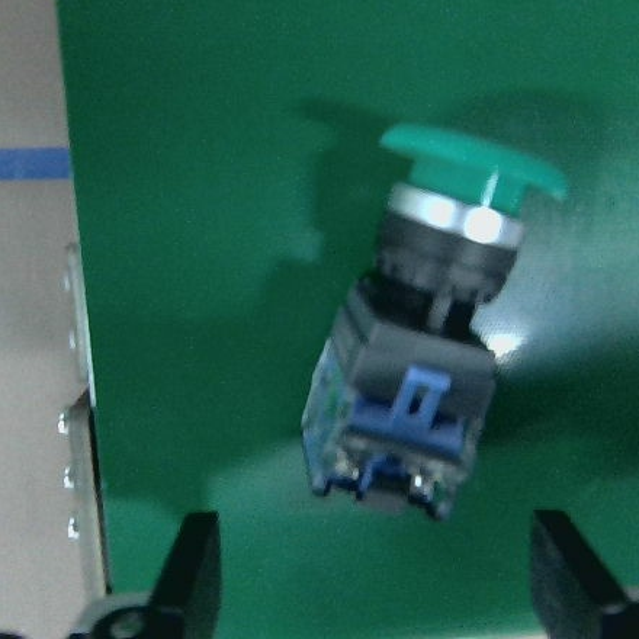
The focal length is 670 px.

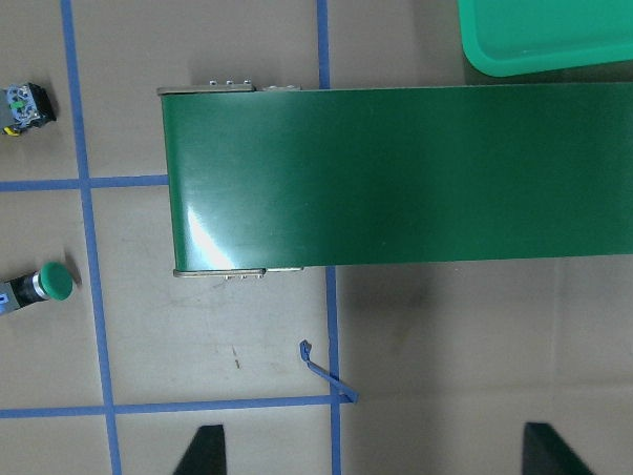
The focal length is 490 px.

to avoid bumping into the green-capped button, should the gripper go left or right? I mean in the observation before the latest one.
Left
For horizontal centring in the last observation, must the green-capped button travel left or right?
Right
